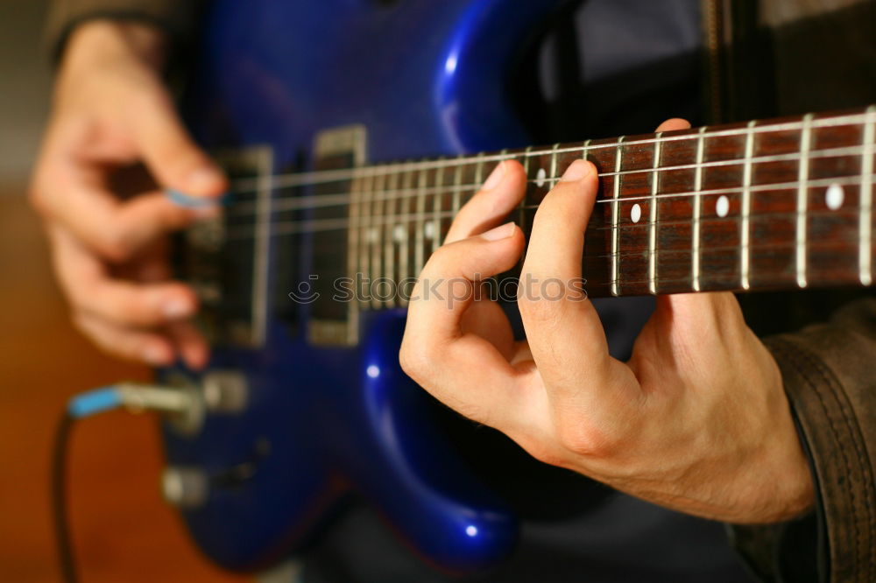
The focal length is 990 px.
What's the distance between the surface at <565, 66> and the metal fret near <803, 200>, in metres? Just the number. 0.165
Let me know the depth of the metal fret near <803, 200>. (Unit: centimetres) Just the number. 28.4
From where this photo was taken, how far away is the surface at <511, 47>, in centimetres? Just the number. 40.9
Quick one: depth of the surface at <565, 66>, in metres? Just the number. 0.424
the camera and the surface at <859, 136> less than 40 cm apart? yes
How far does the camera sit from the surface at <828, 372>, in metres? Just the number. 0.341
